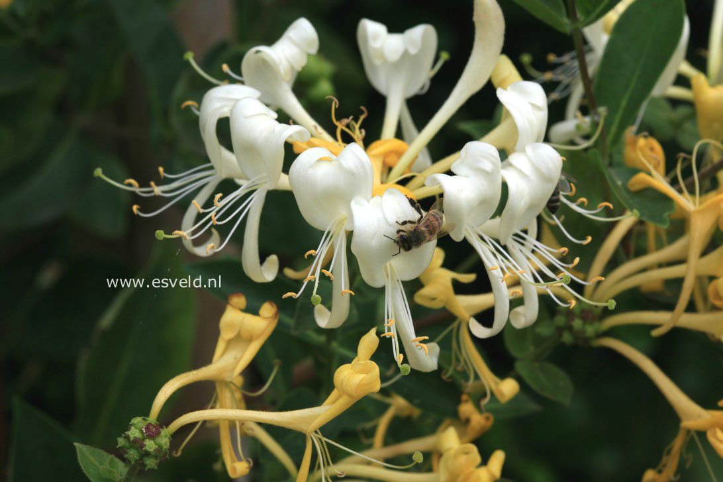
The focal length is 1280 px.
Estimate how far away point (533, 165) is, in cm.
25.4
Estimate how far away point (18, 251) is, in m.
0.440
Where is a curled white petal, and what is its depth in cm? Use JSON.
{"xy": [253, 244], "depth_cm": 26.5}
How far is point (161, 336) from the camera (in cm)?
35.2
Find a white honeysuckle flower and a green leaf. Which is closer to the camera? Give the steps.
White honeysuckle flower: pixel (255, 182), depth ~ 26.7 cm
Green leaf: pixel (134, 351), depth ~ 34.9 cm
Compare the depths: 26.7 < 34.9
Closer to the camera: white honeysuckle flower
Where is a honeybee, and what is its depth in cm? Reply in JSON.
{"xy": [421, 228], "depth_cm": 24.7}
